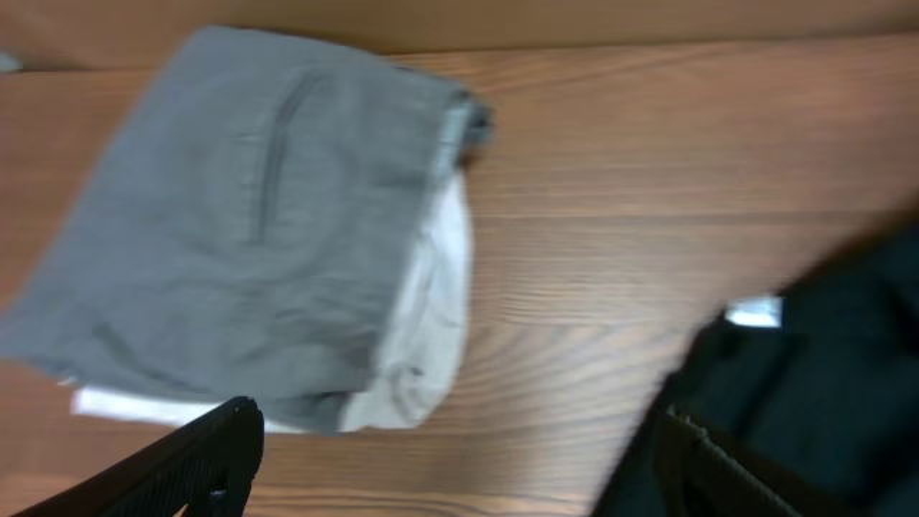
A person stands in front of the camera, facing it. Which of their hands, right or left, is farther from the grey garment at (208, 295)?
left
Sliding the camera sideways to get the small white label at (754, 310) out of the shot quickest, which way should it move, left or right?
left
